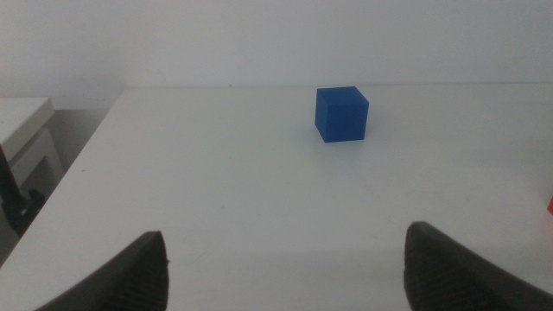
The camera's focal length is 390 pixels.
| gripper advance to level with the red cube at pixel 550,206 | 229 millimeters |
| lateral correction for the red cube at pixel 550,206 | right |
